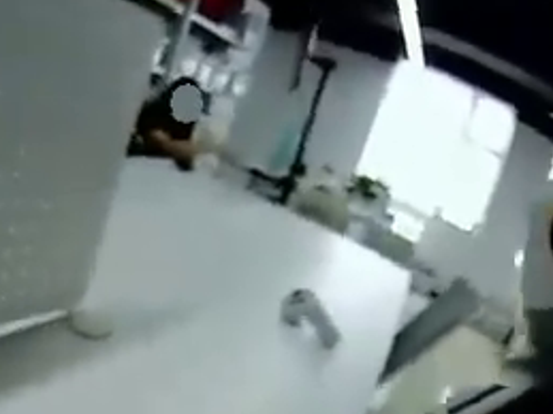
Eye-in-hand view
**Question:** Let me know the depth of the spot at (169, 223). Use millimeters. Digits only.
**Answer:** 1076

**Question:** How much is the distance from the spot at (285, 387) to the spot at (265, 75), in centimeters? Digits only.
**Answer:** 523.6

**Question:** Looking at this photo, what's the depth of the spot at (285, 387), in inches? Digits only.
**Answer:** 22.0

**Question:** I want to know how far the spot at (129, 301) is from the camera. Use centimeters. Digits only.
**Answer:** 60.7

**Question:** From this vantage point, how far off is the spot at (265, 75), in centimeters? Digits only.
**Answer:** 546.1

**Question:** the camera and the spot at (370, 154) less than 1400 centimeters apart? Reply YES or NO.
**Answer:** YES

